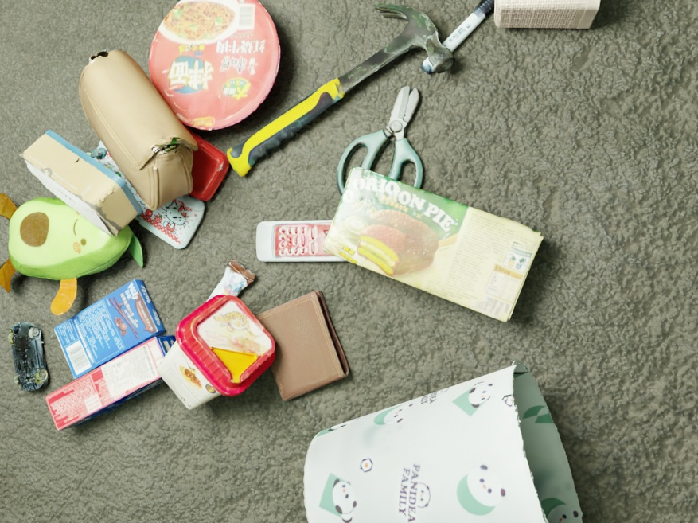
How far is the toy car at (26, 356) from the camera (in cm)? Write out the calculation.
Edge pixels: (23, 321), (34, 391)
Real span parallel to the image plane ≈ 10.6 cm
Span in pixels = √((34 - 23)² + (391 - 321)²) = 71 px
Focal length ≈ 730 px
Distance = focal length · real span / span in pixels = 730 · 10.6 / 71 = 109.0 cm
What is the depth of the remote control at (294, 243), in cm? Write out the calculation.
Edge pixels: (257, 258), (341, 258)
Real span parallel to the image plane ≈ 11.3 cm
Span in pixels = 341 - 257 = 84 px
Distance = focal length · real span / span in pixels = 730 · 11.3 / 84 = 98.2 cm
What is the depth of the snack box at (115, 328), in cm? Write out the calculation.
Edge pixels: (62, 350), (152, 302)
Real span parallel to the image plane ≈ 14.9 cm
Span in pixels = √((152 - 62)² + (350 - 302)²) = 102 px
Distance = focal length · real span / span in pixels = 730 · 14.9 / 102 = 106.6 cm
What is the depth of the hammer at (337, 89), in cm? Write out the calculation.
Edge pixels: (226, 152), (440, 41)
Real span parallel to the image plane ≈ 31.7 cm
Span in pixels = √((440 - 226)² + (152 - 41)²) = 241 px
Distance = focal length · real span / span in pixels = 730 · 31.7 / 241 = 96.0 cm
